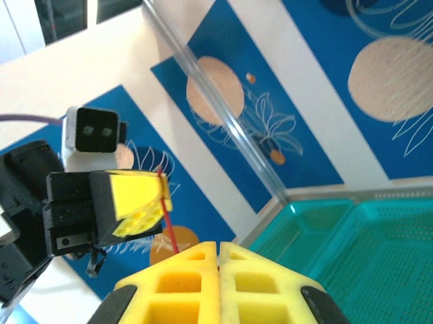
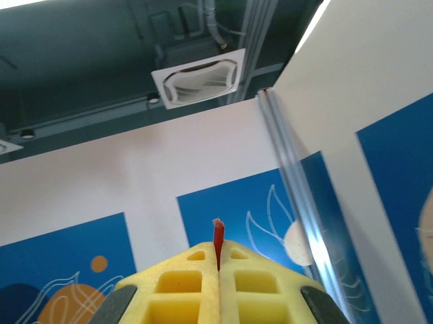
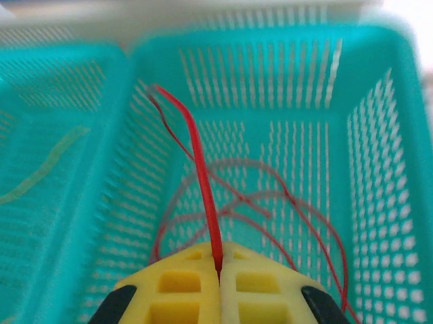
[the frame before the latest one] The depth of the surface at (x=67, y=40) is 270.7 centimetres.
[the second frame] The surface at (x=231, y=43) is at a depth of 272.0 centimetres.
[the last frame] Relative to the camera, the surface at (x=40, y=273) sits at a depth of 19.7 centimetres.
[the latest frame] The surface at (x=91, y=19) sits 33.1 centimetres from the camera.
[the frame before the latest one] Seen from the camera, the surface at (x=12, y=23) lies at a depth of 240.0 centimetres.
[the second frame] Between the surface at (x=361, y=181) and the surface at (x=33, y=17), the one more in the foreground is the surface at (x=361, y=181).
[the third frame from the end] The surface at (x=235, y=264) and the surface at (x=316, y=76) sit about 63.4 centimetres from each other.
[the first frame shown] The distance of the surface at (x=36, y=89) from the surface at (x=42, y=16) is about 269.9 centimetres.
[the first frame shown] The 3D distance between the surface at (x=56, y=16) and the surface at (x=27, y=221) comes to 339.3 centimetres.
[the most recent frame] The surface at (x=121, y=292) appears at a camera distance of 6.1 centimetres.
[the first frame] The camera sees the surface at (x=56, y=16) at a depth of 284.1 centimetres.
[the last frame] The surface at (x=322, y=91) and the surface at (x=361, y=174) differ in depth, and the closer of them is the surface at (x=361, y=174).
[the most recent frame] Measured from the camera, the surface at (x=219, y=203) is 29.7 centimetres away.
